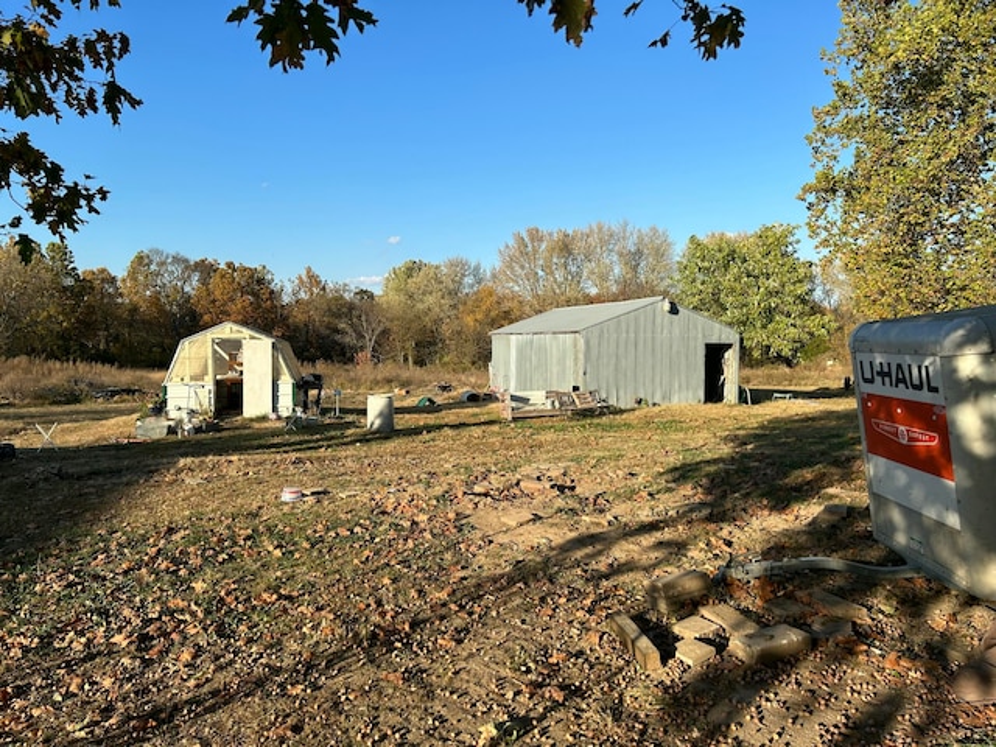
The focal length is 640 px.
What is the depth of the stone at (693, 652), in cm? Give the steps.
Edges: (674, 652), (716, 652)
Physical size ≈ 25.8 cm
Size in the image = 716 − 674 = 42 px
Distance = focal length × physical size ÷ size in the image = 640 × 25.8 ÷ 42 = 393.1 cm
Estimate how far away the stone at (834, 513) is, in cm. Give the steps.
Edges: (812, 521), (849, 506)
Physical size ≈ 40.6 cm
Size in the image = √((849 − 812)² + (521 − 506)²) = 40 px
Distance = focal length × physical size ÷ size in the image = 640 × 40.6 ÷ 40 = 649.6 cm
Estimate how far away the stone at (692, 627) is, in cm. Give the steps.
Edges: (671, 628), (720, 628)
Physical size ≈ 33.0 cm
Size in the image = 720 − 671 = 49 px
Distance = focal length × physical size ÷ size in the image = 640 × 33.0 ÷ 49 = 431.0 cm
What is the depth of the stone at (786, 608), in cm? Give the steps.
Edges: (765, 609), (808, 608)
Physical size ≈ 30.7 cm
Size in the image = √((808 − 765)² + (609 − 608)²) = 43 px
Distance = focal length × physical size ÷ size in the image = 640 × 30.7 ÷ 43 = 456.9 cm
